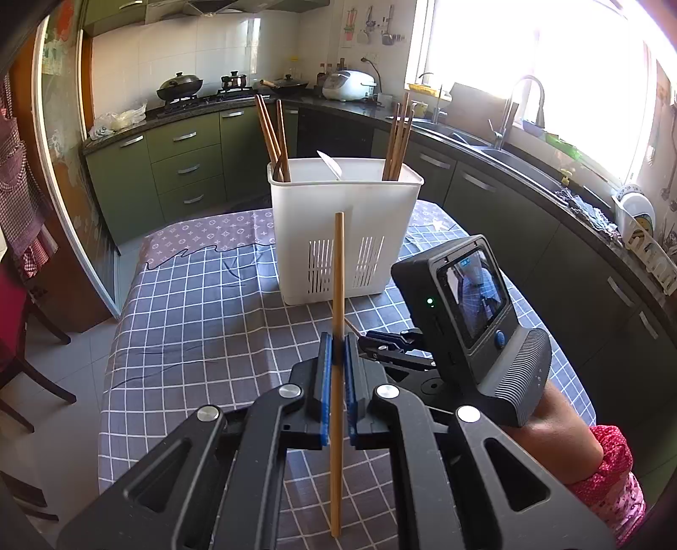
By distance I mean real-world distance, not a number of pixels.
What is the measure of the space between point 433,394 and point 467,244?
0.331ft

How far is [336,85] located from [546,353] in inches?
66.31

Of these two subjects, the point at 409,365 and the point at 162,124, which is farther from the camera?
the point at 162,124

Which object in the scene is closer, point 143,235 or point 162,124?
point 162,124

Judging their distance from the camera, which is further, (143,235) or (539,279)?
(143,235)

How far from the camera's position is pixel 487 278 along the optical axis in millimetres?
157

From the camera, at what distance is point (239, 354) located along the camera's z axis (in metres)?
0.258

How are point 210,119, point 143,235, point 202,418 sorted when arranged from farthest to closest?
point 143,235 → point 210,119 → point 202,418

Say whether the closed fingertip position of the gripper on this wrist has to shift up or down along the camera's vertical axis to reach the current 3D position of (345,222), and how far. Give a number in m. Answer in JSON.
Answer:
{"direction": "up", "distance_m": 0.086}

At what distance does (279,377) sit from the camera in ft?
0.803

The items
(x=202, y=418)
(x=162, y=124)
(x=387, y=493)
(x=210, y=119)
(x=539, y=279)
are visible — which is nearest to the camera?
(x=202, y=418)

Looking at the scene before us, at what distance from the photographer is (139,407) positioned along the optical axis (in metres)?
0.191

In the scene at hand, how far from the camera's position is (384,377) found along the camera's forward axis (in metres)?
0.093

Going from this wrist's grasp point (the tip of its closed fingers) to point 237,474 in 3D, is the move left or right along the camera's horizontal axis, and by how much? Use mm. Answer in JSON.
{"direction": "left", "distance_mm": 23}

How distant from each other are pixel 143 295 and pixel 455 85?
1.632 metres

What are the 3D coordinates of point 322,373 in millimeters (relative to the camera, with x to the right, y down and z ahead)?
(-5, 35, 92)

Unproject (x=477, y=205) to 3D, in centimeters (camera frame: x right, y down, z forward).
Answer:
(48.3, -24.5, 77.4)

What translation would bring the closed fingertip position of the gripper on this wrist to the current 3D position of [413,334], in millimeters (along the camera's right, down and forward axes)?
(74, 19, 106)

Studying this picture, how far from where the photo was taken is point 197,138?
126.4cm

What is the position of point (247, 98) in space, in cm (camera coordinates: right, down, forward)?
(-56.9, -115.4, 132.0)

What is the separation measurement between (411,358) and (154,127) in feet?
5.436

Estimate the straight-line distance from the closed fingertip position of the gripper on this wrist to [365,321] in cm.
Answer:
18.1

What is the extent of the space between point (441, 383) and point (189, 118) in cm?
169.6

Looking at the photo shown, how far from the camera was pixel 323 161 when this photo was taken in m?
0.251

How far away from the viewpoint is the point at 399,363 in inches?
7.79

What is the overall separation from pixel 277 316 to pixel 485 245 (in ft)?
0.765

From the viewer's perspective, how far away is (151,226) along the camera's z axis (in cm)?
140.7
